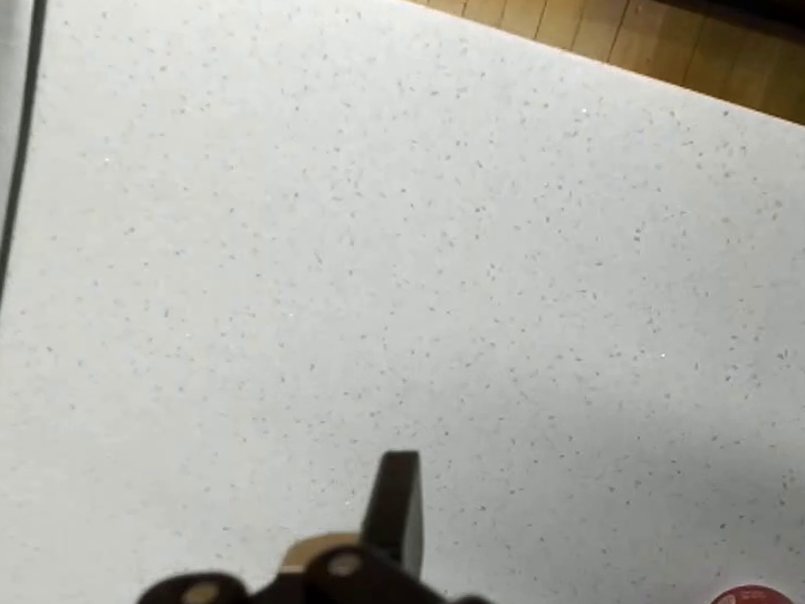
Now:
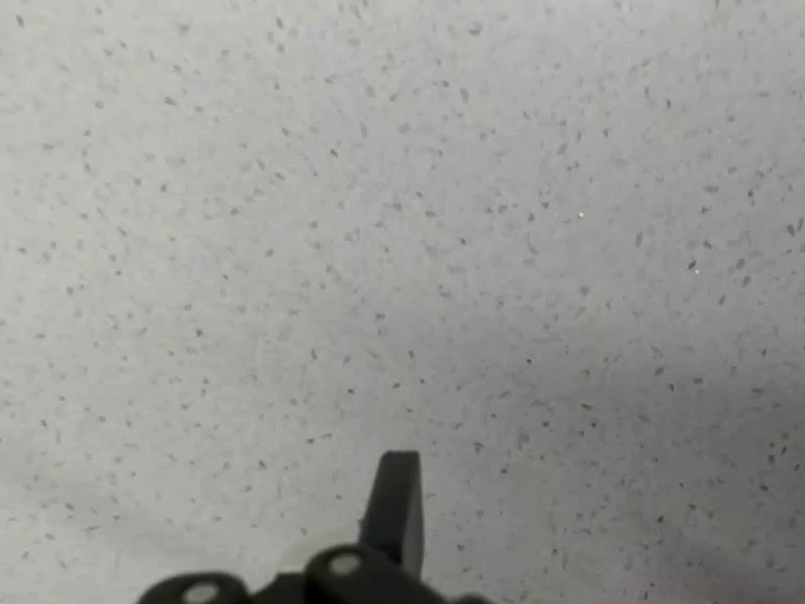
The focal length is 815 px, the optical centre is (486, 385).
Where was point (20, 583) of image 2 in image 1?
hidden
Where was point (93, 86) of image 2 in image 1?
[389, 304]
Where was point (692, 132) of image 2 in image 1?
[720, 308]
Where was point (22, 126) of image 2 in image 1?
[349, 327]
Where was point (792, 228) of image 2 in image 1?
[781, 355]
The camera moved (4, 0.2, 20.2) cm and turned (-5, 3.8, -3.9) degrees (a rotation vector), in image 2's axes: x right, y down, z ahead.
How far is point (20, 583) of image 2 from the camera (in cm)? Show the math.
Match in image 1: hidden, so can't triangulate
Depth ≈ 30.7 cm
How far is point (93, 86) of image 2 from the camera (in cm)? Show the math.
Match in image 1: (389, 304)
Lens distortion: small
Without the rotation = (389, 304) rotated by (5, -3.8, 3.9) degrees = (340, 222)
Disparity in x = 340 - 93 = 247 px
Pixels from centre = 340 - 486 = -146 px
Depth = (focal length · move right - pixels from centre · move ahead) / disparity = (815 · 4 - (-146) · 20.2) / 247 = (3260 - (-2949.2)) / 247 = 6209.2 / 247 = 25.1 cm
